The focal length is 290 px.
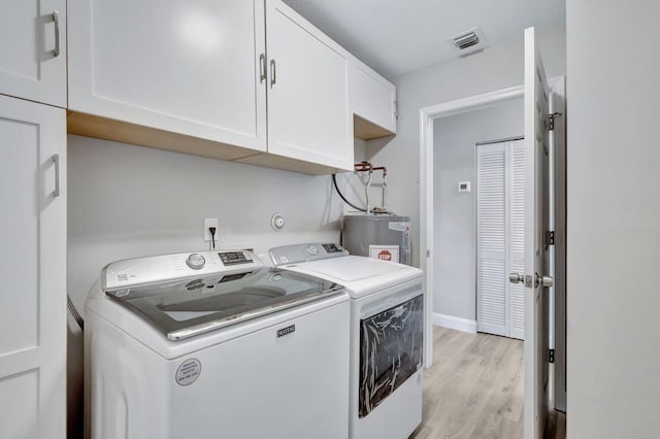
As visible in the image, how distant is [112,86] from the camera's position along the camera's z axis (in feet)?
3.33

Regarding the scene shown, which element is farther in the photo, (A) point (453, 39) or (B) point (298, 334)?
(A) point (453, 39)

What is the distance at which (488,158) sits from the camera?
124 inches

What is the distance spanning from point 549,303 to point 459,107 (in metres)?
1.55

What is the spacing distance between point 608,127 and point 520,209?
2.81 metres

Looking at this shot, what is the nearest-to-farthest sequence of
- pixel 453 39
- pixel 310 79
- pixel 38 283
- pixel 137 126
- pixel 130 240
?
pixel 38 283
pixel 137 126
pixel 130 240
pixel 310 79
pixel 453 39

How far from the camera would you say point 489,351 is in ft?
9.00

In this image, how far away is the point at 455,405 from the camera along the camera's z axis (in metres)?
1.99

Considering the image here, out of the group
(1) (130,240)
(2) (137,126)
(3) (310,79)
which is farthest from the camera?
(3) (310,79)

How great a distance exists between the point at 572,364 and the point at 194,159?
172 cm

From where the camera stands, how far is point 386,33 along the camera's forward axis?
2023mm

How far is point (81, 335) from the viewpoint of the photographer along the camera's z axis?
48.8 inches

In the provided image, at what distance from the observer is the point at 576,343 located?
2.36ft

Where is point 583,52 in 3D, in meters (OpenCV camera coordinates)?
(0.56, -0.37, 0.65)

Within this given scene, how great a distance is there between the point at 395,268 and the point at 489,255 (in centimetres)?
198

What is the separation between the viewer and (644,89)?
0.41m

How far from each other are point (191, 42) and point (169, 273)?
97 centimetres

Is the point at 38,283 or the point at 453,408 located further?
the point at 453,408

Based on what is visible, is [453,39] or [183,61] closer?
[183,61]

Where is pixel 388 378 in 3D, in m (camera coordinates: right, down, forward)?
(0.29, 0.80, 1.48)

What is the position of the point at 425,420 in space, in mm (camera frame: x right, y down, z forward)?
(598, 1263, 1841)

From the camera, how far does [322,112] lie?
1800 millimetres

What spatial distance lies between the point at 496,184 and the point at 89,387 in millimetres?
3477
